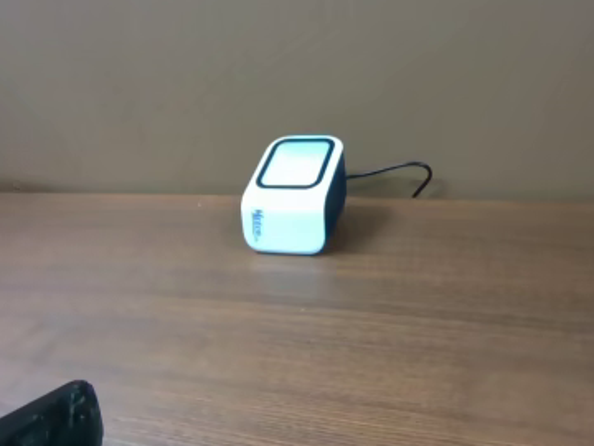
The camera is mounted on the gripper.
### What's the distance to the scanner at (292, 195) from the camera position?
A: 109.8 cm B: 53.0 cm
B: 53.0 cm

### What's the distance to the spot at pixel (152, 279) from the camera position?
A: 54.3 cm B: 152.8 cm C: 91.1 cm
A: 54.3 cm

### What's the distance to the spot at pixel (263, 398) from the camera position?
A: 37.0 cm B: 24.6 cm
A: 37.0 cm

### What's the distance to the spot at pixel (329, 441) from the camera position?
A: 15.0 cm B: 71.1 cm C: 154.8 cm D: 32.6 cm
D: 32.6 cm

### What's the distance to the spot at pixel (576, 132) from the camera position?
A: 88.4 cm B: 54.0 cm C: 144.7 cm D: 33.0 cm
B: 54.0 cm

